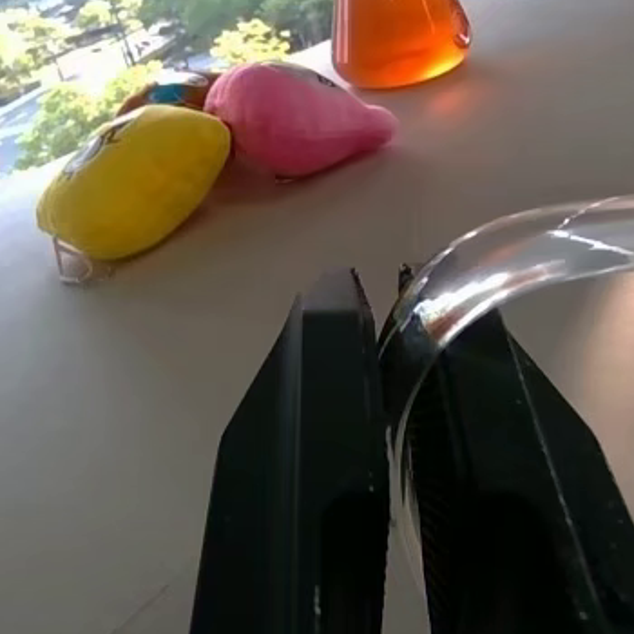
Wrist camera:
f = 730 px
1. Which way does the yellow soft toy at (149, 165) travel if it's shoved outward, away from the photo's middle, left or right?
left
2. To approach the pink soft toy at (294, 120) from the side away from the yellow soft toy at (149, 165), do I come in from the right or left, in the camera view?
right
